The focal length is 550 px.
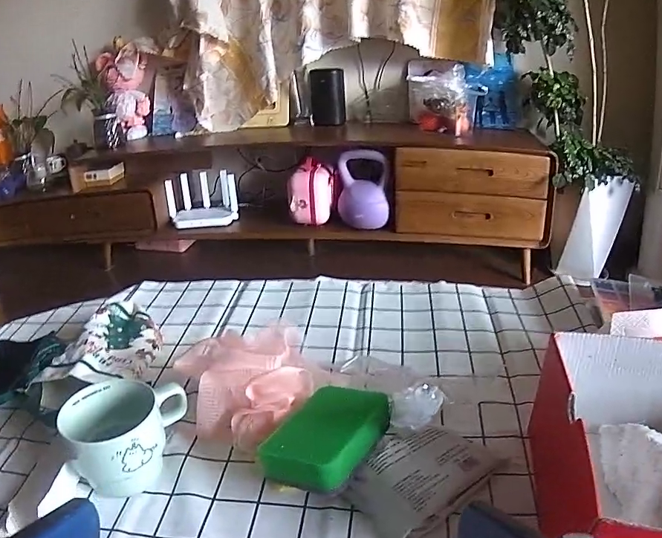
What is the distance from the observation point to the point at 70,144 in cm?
210.6

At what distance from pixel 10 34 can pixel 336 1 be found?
1.458 meters

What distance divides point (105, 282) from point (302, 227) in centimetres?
78.3

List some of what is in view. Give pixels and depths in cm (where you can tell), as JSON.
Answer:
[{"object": "floral cloth", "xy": [119, 338], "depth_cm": 60.9}, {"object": "grey pouch", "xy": [424, 475], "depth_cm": 40.7}, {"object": "green sponge", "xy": [328, 427], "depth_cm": 42.5}, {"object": "mint mug", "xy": [116, 438]}, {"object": "pink puff", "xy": [250, 383], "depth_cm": 45.5}, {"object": "white knitted cloth", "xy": [658, 472], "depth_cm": 33.7}]

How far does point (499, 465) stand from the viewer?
441mm

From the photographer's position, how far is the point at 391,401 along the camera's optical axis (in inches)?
17.65

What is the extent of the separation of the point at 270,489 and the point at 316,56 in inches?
66.30

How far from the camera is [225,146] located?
1836mm

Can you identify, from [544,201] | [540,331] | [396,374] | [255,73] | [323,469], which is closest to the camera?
[323,469]

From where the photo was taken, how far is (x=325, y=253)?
2098 millimetres

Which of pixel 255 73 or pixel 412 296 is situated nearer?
pixel 412 296

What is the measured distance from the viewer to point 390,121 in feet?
6.718

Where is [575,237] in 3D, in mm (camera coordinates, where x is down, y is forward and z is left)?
(-137, 1785, -841)

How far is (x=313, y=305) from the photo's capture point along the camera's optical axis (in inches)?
28.55

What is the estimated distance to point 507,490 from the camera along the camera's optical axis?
1.386ft

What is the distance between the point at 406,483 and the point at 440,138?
1541 millimetres

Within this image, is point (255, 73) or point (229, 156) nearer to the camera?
point (255, 73)

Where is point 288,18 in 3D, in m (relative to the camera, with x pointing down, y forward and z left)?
(-0.892, 1.810, 0.129)
